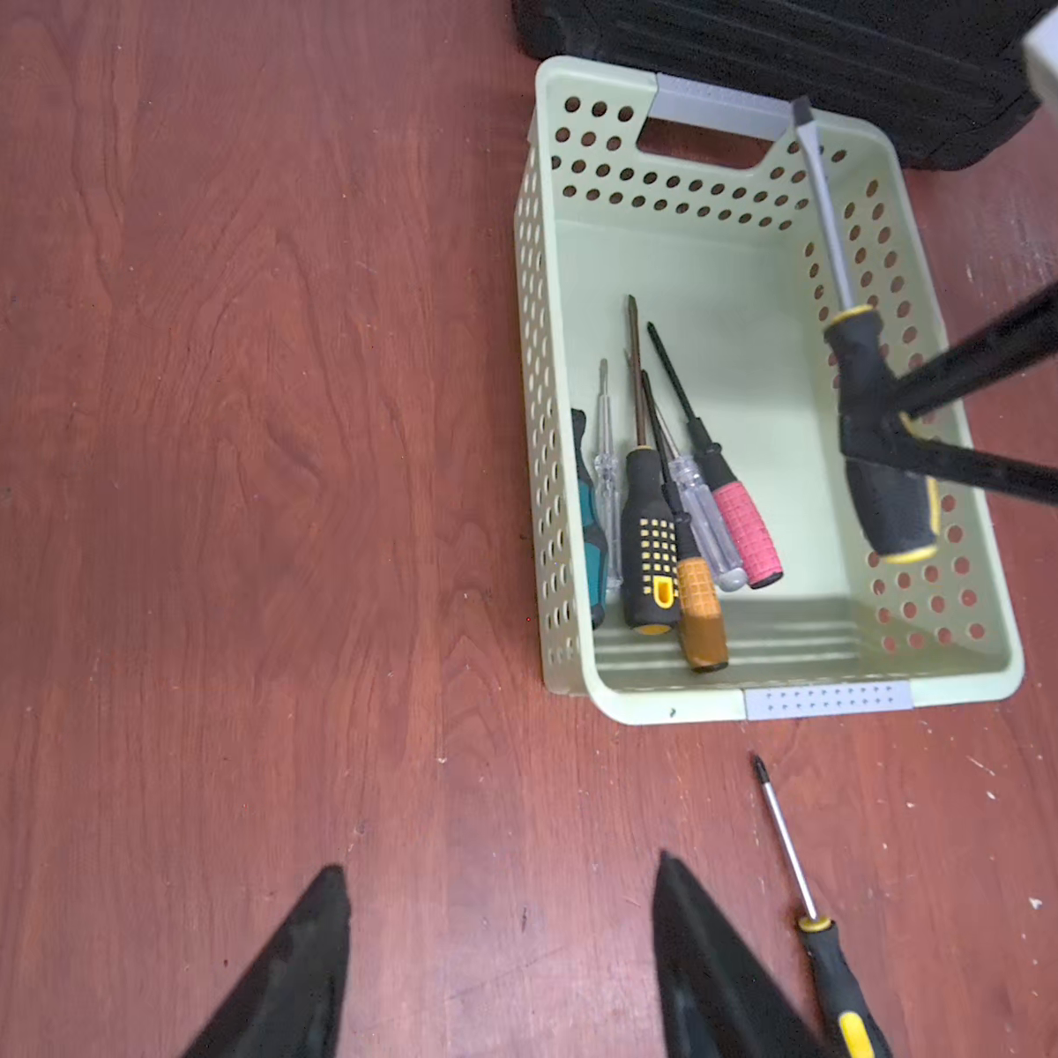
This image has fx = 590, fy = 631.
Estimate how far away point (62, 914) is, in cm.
23.2
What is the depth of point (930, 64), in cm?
40.8
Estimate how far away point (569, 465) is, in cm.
24.1
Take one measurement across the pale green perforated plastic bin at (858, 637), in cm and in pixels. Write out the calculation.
Actual span ≈ 29.5 cm
Edge pixels: (745, 94), (786, 716)
Span in pixels = √((786 - 745)² + (716 - 94)²) = 623 px
